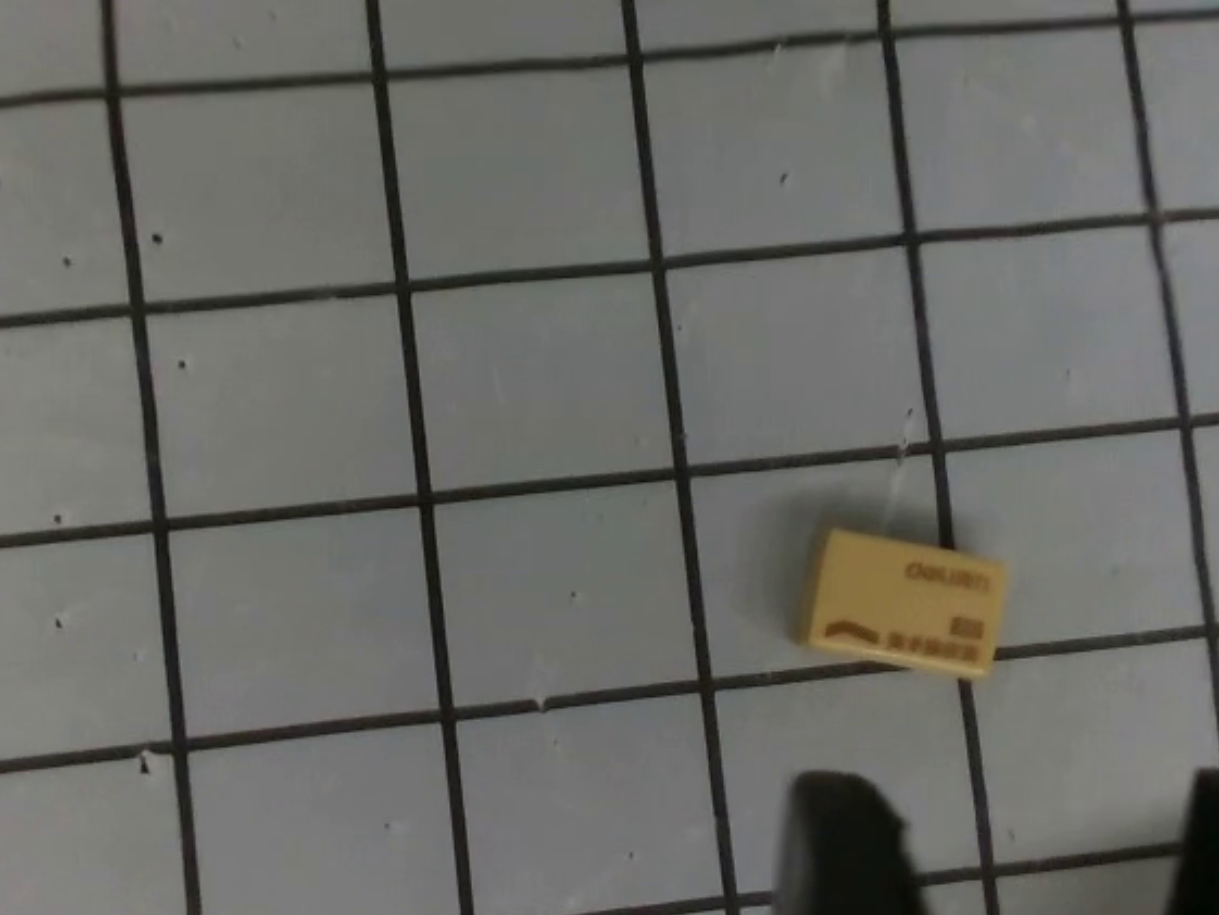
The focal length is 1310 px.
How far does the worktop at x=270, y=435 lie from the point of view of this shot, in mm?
About 238 millimeters.

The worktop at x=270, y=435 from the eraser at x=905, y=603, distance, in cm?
About 11.7 centimeters.

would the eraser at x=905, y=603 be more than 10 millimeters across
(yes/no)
Yes.

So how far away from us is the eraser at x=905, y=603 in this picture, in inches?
About 9.1 inches.

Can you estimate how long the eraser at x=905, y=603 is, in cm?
About 3.4 centimeters.

